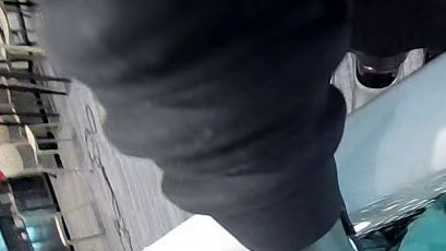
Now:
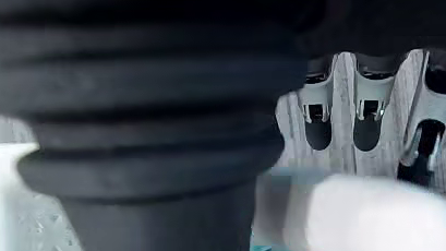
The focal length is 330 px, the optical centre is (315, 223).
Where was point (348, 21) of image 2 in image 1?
on the gripper
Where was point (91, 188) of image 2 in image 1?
moved
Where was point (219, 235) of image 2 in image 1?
on the gripper
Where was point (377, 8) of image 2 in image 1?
on the gripper
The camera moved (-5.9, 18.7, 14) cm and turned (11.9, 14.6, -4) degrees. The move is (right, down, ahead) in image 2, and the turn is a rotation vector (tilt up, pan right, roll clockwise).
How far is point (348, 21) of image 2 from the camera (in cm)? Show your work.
Match in image 1: it moves with the camera, so can't triangulate
Depth: about 5.7 cm
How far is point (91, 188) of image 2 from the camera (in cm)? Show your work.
Match in image 1: it moved, so can't triangulate
Depth: about 4.7 cm
